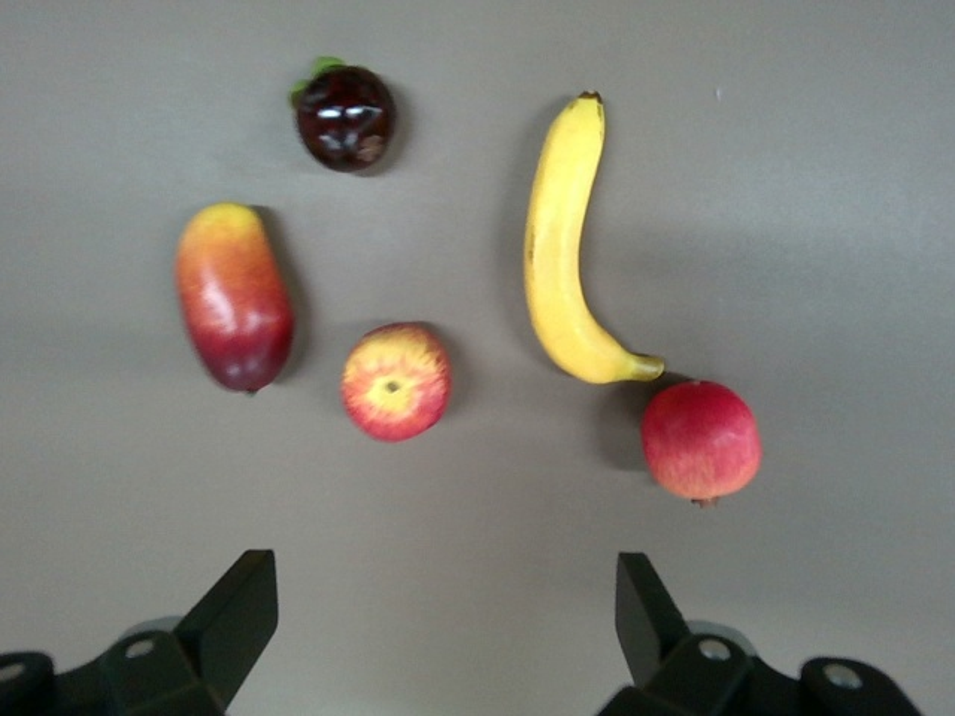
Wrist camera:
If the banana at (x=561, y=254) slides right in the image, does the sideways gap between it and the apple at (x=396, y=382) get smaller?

no

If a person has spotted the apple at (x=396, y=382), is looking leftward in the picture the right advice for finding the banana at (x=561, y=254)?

no

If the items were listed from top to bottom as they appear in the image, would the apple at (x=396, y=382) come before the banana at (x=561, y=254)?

no

